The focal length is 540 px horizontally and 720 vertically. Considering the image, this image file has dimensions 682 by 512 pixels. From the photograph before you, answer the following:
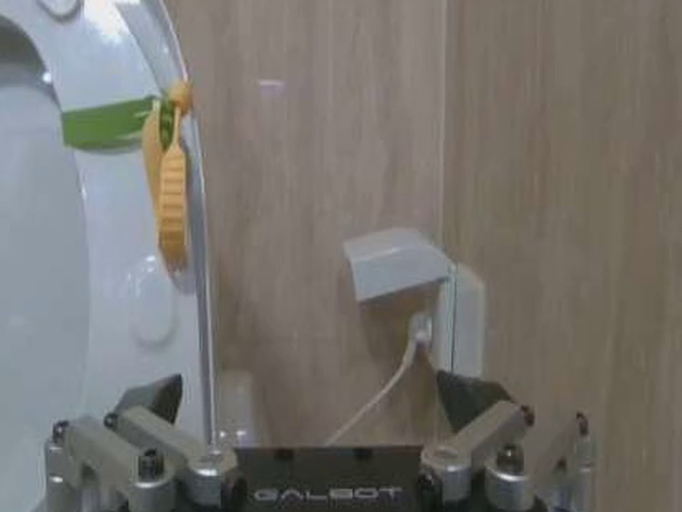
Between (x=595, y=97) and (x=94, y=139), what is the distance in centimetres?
42.5

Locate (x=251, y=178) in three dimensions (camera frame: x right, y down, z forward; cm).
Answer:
(-12.4, -8.0, 71.7)

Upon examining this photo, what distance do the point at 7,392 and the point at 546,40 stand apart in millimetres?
572

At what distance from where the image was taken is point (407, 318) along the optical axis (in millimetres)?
753

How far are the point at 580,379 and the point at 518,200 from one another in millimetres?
179

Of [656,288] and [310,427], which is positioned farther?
[310,427]

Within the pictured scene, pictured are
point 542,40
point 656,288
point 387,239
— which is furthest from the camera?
point 387,239

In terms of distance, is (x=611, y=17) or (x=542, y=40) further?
(x=542, y=40)

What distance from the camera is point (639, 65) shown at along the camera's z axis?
43.7cm

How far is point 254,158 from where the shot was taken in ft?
2.350

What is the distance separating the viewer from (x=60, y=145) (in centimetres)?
42.9

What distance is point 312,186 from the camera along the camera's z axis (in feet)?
2.395

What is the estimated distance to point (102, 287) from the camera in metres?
0.364

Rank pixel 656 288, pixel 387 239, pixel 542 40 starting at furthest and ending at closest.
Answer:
pixel 387 239
pixel 542 40
pixel 656 288

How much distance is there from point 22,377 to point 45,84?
0.610 ft

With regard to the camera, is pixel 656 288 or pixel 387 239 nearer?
pixel 656 288

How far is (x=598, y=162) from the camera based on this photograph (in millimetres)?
489

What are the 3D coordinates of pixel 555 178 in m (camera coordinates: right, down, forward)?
(0.214, -0.059, 0.557)

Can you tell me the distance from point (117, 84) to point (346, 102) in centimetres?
38.9

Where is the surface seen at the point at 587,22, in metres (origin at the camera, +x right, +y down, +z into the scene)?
(0.223, -0.161, 0.503)

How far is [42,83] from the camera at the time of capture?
0.427m

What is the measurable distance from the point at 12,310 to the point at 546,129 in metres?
0.526

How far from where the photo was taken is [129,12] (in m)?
0.410
